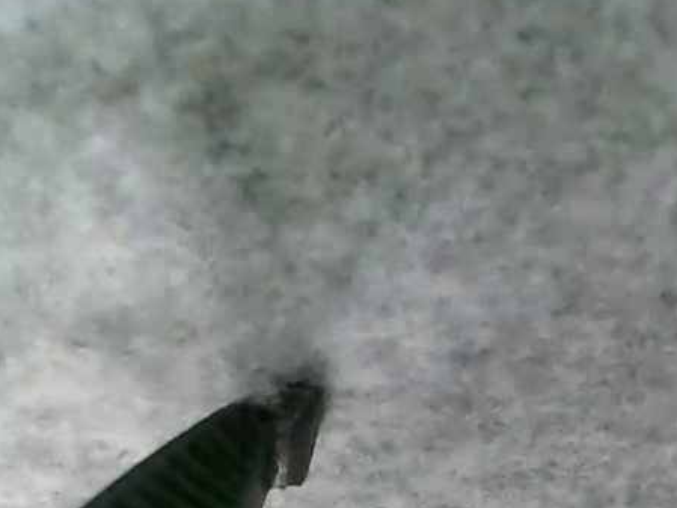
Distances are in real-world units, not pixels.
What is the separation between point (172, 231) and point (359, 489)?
0.243 ft

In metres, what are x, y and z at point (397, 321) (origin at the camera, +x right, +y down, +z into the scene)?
(0.010, 0.012, 0.119)

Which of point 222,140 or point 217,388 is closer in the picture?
point 222,140

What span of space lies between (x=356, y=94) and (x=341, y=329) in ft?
0.145

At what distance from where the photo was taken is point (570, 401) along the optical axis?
0.129 metres

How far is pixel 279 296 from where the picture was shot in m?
0.117

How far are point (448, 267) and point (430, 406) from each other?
0.034 metres

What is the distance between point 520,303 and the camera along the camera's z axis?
0.115m

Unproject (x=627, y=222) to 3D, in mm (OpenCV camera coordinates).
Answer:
(44, -5, 104)

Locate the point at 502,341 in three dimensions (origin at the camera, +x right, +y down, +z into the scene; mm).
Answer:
(29, 15, 120)

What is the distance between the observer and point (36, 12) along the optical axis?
8.9 cm

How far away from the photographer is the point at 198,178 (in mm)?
103

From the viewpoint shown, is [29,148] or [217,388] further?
[217,388]

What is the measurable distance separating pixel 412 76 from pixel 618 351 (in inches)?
2.50

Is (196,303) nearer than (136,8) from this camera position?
No

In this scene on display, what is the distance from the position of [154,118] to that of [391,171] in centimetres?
3.5

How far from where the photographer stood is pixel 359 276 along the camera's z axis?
113 mm

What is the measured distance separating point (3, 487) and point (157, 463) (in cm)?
7.4

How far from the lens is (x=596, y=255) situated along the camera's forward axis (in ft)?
0.356

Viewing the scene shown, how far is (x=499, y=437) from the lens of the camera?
0.136 meters

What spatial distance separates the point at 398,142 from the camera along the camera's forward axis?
98 mm
